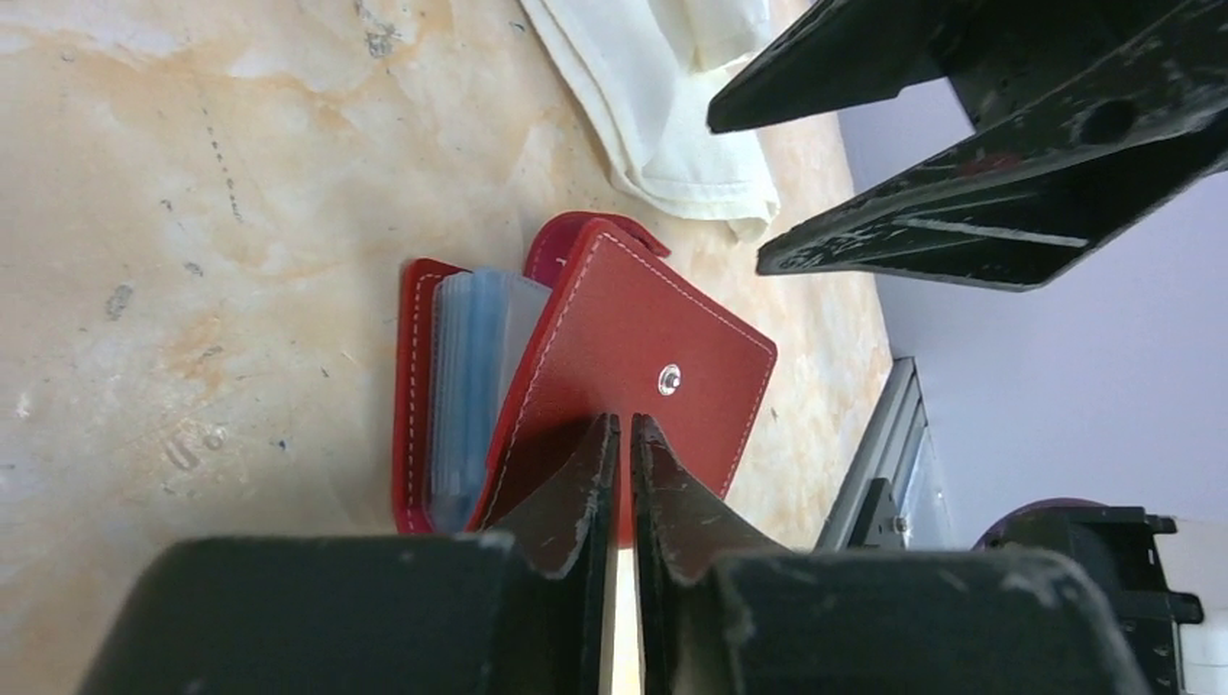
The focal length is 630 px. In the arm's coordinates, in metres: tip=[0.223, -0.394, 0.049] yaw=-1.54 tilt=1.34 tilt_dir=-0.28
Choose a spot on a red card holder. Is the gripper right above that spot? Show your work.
Red card holder: pixel (642, 348)
Going straight down, the gripper lands at: (624, 428)
Error right in the image ≈ 0.000 m
Error up in the image ≈ 0.019 m
Image right, in the arm's axes = (cos(yaw), sin(yaw)) = (cos(-1.54), sin(-1.54)) = (0.031, -1.000)
Image up, in the arm's axes = (-sin(yaw), cos(yaw)) = (1.000, 0.031)
Move = error right · image right + error up · image up = 0.000 · (0.031, -1.000) + 0.019 · (1.000, 0.031) = (0.019, 0.001) m
Goal = tip + move = (0.223, -0.394) + (0.019, 0.001) = (0.242, -0.393) m
Distance to move = √(0.019² + 0.001²) = 0.019 m
Lined up (within 0.02 m)? 0.019 < 0.02, so yes
